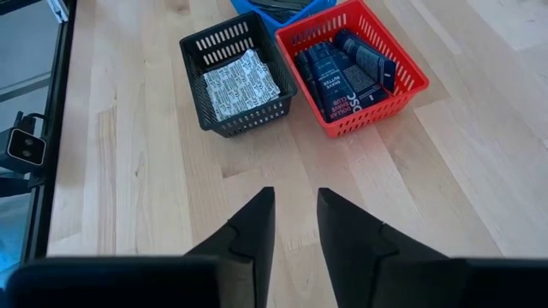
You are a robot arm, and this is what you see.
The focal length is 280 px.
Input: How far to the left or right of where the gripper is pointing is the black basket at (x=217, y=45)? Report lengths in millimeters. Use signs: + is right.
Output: -87
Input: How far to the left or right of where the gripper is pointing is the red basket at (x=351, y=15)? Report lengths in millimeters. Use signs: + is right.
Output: +87
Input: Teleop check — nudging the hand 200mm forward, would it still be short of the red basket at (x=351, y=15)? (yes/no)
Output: yes
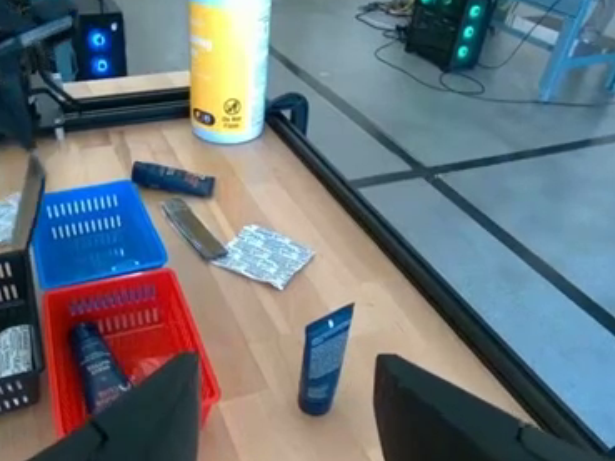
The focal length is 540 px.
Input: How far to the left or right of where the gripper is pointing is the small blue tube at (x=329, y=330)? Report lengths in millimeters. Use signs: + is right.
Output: +50
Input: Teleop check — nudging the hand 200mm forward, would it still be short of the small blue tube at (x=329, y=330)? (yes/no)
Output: yes
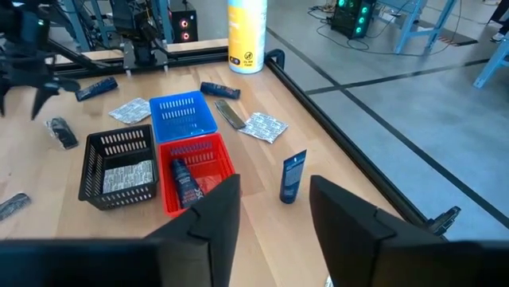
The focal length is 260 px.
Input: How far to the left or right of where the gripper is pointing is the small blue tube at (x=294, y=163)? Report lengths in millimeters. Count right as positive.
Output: +50
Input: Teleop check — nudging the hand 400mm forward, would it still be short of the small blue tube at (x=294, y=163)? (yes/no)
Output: no
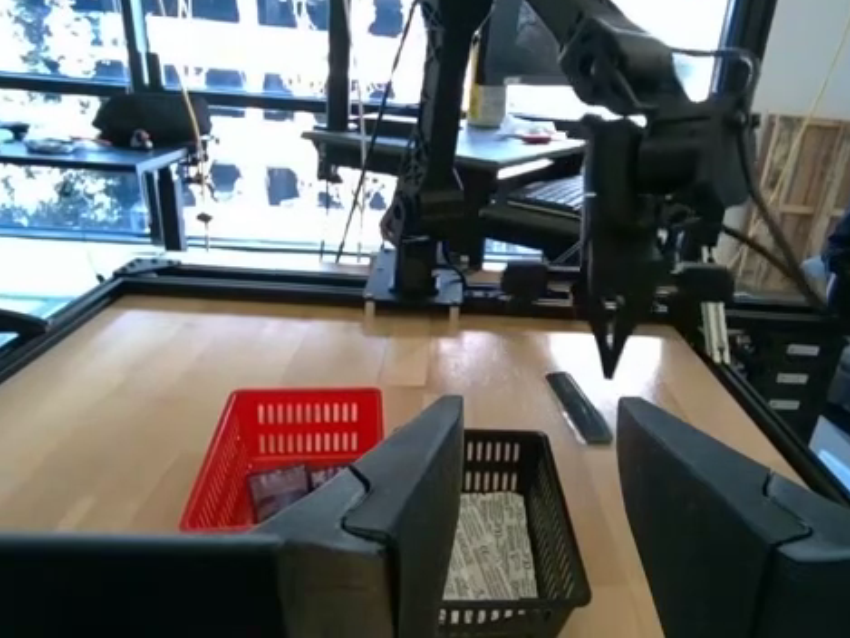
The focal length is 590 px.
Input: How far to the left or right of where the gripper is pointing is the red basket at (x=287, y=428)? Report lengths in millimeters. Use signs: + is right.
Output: -164
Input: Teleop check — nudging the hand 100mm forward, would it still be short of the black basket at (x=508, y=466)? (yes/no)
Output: yes
